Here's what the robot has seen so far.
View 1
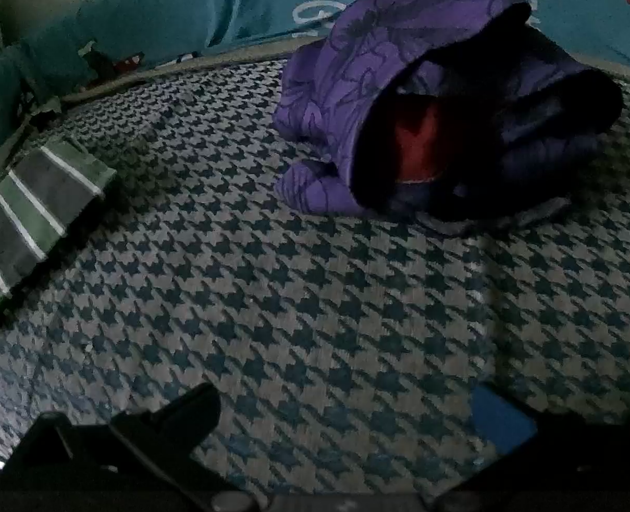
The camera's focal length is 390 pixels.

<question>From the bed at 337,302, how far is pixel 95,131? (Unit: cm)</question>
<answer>42.6 cm.</answer>
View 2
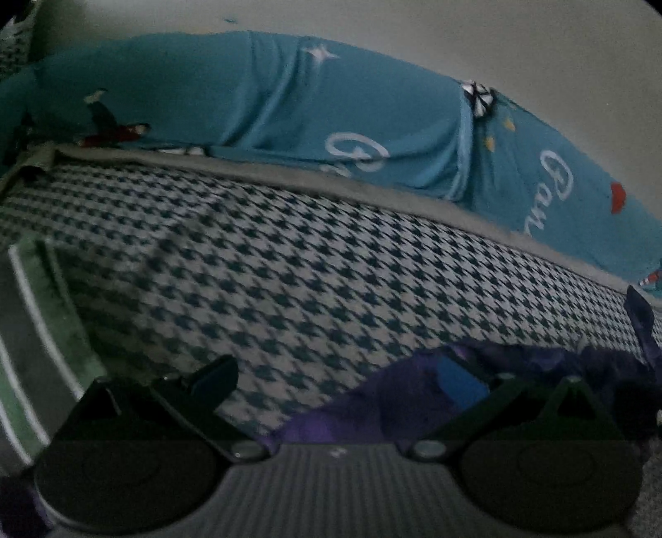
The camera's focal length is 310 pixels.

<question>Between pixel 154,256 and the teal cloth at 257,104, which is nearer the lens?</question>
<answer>Pixel 154,256.</answer>
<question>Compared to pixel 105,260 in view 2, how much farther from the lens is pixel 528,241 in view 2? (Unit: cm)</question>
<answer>16.5 cm.</answer>
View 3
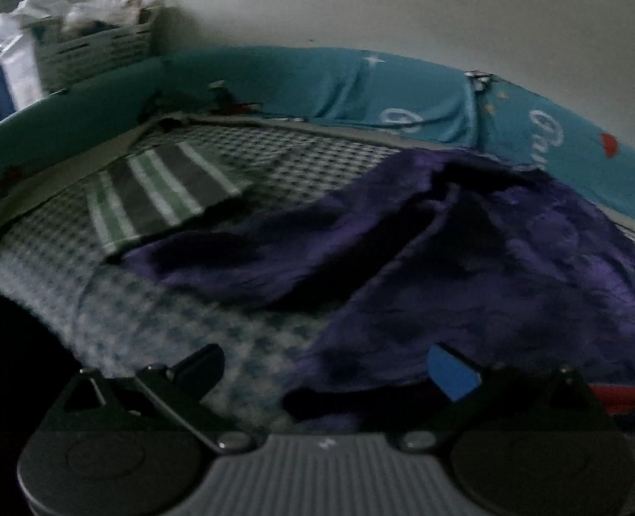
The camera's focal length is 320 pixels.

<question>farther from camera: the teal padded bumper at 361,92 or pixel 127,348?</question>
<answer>The teal padded bumper at 361,92.</answer>
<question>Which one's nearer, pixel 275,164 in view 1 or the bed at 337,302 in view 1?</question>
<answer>The bed at 337,302 in view 1.</answer>
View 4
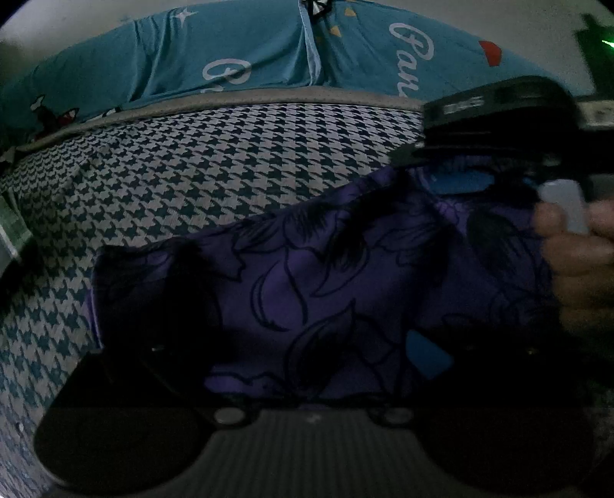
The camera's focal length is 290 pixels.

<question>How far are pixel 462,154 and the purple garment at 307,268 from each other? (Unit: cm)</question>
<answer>11.8 cm.</answer>
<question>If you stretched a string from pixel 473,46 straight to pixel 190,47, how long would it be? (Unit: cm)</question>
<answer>46.7 cm.</answer>
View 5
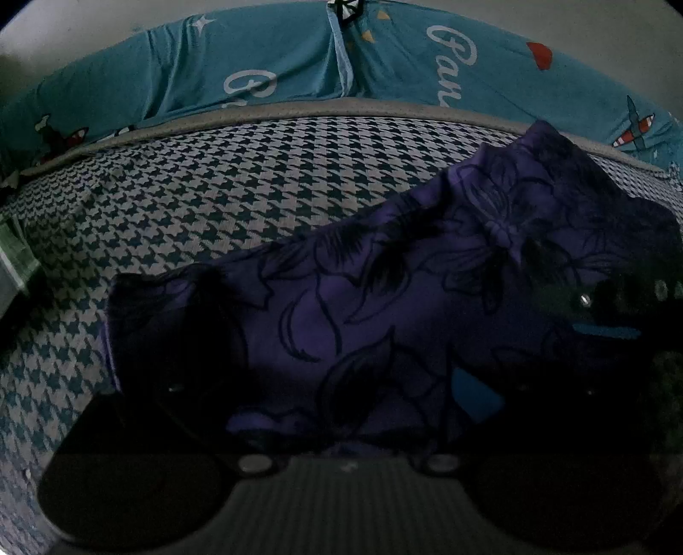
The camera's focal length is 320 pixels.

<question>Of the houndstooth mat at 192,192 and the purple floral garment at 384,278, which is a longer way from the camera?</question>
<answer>The houndstooth mat.</answer>
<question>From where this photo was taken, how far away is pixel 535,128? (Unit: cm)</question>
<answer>26.1 cm.</answer>
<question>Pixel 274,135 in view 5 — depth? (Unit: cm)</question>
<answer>32.0 cm.</answer>
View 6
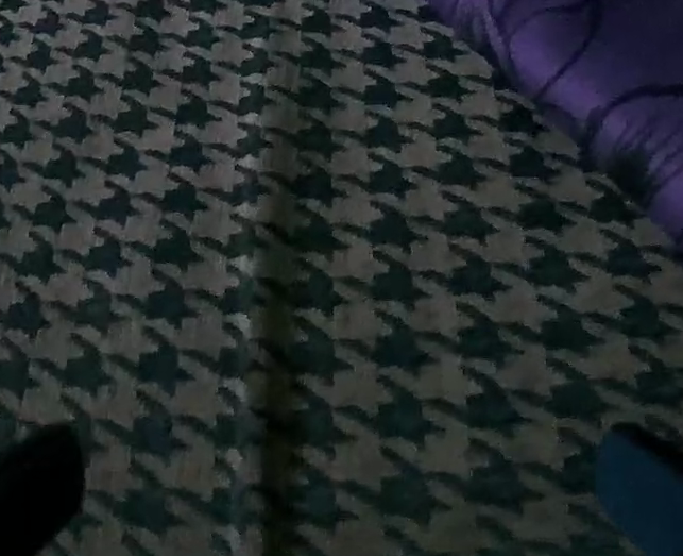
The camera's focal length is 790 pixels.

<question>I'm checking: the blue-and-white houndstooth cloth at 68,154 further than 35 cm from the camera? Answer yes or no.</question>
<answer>No.</answer>
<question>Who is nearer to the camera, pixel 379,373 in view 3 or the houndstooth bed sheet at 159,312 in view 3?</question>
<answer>Pixel 379,373 in view 3.</answer>
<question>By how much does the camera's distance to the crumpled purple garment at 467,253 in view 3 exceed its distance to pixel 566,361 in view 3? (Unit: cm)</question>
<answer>8.6 cm.</answer>
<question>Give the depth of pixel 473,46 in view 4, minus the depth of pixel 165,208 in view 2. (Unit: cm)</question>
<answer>5.0 cm.</answer>
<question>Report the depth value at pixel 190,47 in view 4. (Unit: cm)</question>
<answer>30.9 cm.</answer>
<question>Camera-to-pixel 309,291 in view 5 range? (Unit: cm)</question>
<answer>17.5 cm.</answer>
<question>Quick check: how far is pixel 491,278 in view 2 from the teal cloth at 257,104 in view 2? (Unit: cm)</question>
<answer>34.5 cm.</answer>
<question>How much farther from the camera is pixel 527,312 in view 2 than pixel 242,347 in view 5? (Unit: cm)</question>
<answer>15.5 cm.</answer>
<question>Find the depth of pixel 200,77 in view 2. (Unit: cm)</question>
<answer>29.0 cm.</answer>
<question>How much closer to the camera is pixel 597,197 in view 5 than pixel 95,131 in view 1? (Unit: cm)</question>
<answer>21.8 cm.</answer>
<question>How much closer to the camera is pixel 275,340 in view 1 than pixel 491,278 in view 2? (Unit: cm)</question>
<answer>11.3 cm.</answer>
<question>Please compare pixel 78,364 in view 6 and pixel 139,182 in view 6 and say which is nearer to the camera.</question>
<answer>Pixel 78,364 in view 6.</answer>
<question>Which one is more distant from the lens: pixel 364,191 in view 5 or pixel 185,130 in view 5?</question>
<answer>Pixel 185,130 in view 5.</answer>
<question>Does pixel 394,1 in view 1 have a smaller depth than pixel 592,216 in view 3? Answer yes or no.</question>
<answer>Yes.</answer>
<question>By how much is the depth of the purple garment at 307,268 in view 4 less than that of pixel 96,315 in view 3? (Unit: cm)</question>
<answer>6.8 cm.</answer>
